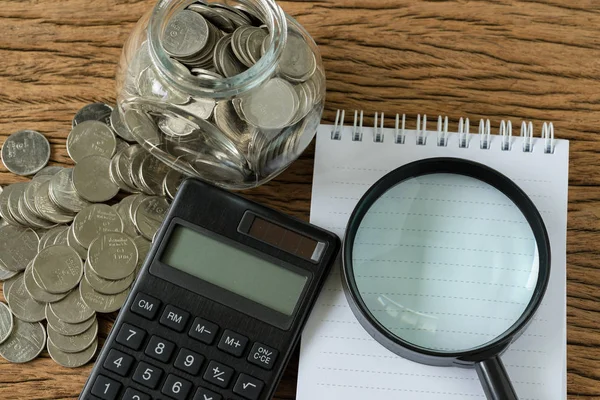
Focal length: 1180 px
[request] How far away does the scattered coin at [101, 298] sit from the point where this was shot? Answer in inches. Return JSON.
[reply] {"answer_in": 18.8}
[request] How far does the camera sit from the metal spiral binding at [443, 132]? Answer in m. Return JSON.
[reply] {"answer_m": 0.486}
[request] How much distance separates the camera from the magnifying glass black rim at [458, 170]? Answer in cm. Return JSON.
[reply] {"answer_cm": 46.6}
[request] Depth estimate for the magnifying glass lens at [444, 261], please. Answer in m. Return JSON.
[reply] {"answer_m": 0.466}
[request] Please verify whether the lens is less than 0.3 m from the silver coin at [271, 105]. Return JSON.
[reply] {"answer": false}
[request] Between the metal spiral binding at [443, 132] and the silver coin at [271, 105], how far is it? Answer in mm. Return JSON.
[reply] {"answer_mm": 85}
